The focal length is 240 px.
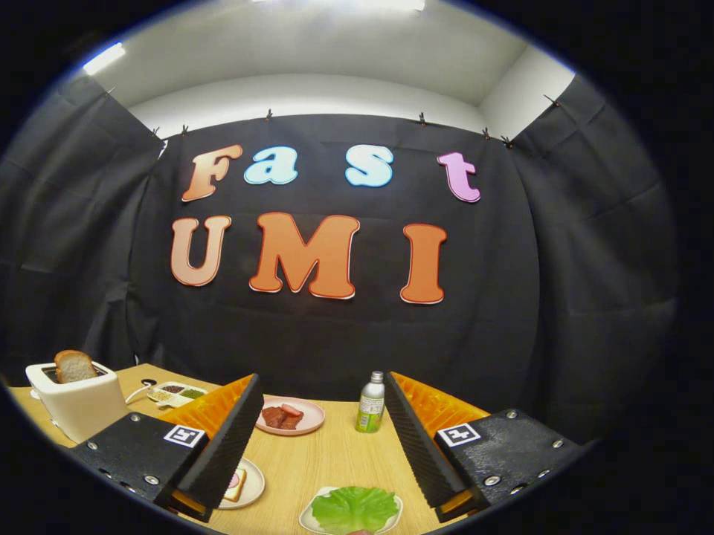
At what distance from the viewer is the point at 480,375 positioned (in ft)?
2.487

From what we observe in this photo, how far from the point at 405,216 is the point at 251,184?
0.646 metres

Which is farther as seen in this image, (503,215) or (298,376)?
(503,215)

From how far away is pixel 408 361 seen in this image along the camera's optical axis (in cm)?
76.6

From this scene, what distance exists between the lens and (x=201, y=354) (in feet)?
2.449

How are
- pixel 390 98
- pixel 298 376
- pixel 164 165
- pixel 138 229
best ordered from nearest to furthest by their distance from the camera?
pixel 298 376 → pixel 138 229 → pixel 164 165 → pixel 390 98

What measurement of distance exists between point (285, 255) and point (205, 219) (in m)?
0.429

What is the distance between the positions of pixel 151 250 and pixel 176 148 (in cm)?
76.8

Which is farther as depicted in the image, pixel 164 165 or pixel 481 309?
pixel 164 165

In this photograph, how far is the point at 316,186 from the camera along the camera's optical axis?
2.970 ft

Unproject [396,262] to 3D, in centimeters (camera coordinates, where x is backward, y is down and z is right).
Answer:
(-84.1, -2.0, 13.9)

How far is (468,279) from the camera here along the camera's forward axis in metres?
0.844

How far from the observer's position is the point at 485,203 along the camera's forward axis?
933 mm

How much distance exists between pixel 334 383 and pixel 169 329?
0.727 meters

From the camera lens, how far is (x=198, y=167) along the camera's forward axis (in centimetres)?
94.4

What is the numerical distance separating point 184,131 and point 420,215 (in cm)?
156.0

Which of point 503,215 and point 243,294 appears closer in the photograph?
point 243,294

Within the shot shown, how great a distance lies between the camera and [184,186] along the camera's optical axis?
3.002 feet

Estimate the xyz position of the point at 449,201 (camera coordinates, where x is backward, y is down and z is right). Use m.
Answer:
(-0.919, -0.308, 0.384)

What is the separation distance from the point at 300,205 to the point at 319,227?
0.131m

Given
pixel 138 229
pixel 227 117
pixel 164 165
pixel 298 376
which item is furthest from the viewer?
pixel 227 117

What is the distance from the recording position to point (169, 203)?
2.928ft

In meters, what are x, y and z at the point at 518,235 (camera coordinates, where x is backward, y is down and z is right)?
(-0.898, -0.168, 0.718)
